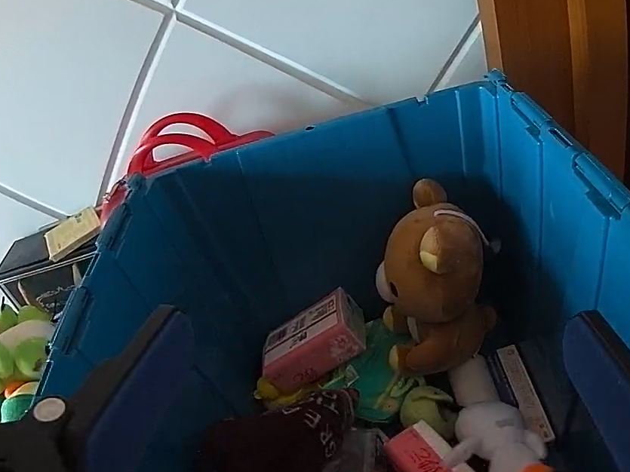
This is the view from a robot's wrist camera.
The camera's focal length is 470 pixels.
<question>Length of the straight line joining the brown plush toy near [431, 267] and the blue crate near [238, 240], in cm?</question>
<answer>24.0</answer>
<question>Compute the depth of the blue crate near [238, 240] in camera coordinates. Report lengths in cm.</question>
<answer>51.4</answer>
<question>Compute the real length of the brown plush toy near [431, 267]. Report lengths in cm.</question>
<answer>20.2</answer>
